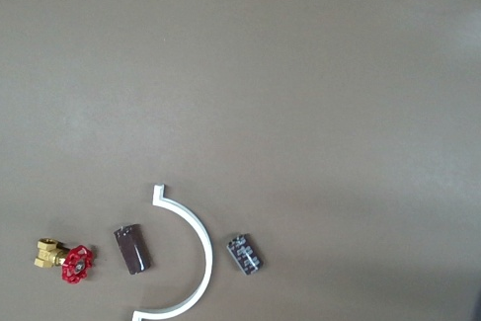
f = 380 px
Okay, and how long is the capacitor (centimeters)?
6.4 centimetres

For a 7.3 centimetres opening, is the capacitor narrow enough?
Yes

From where this photo was taken, how far away is the capacitor (centimeters)?
50.3 centimetres

